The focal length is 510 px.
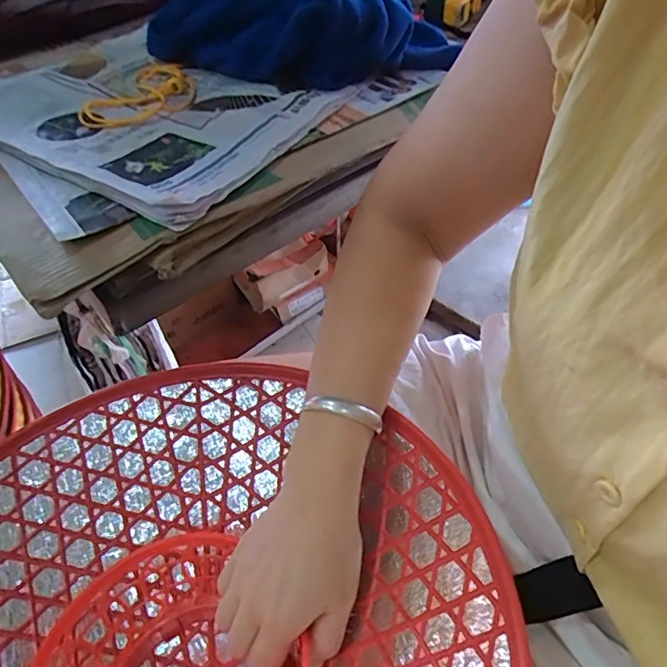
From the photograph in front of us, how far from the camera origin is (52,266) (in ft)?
1.02

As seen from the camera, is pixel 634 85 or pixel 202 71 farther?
pixel 202 71

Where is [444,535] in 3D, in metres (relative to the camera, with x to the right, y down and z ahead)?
(0.068, 0.123, 0.308)

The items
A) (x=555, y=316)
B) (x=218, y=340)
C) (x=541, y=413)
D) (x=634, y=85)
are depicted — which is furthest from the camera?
(x=218, y=340)

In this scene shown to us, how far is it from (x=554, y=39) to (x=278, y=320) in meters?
0.96

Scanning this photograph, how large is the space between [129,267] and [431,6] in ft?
1.74

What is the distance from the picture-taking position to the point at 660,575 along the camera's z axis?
230mm

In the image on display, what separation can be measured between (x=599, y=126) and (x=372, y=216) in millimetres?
159

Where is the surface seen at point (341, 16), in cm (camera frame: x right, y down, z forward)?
(0.7, -24.7, 39.4)

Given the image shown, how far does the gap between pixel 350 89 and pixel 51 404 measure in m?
1.13

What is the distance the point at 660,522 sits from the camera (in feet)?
0.69

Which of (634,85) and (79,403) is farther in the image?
(79,403)

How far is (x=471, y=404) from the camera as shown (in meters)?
0.44

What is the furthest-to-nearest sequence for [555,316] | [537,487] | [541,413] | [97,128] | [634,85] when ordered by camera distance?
1. [97,128]
2. [537,487]
3. [541,413]
4. [555,316]
5. [634,85]

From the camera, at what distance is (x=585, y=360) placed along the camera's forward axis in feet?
0.73

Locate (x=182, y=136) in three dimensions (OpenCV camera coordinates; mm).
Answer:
(-117, -153, 393)

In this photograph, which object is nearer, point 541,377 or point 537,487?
point 541,377

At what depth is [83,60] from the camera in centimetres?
49.4

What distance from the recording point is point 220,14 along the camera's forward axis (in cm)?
45.6

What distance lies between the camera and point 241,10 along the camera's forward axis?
44.8cm

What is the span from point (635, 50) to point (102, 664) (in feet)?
1.60

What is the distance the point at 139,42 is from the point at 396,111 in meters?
0.29

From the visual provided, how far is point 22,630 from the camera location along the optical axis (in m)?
0.36
